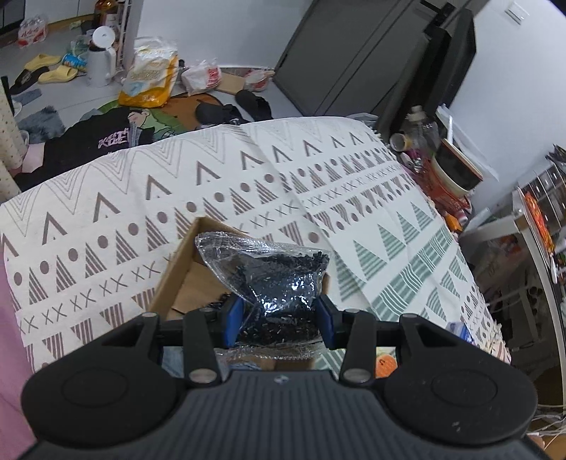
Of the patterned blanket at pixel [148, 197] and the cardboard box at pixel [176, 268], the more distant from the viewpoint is the patterned blanket.
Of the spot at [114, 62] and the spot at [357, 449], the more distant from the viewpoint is the spot at [114, 62].
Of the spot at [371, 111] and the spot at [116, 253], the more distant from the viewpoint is the spot at [371, 111].
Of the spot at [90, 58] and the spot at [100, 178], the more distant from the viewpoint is the spot at [90, 58].
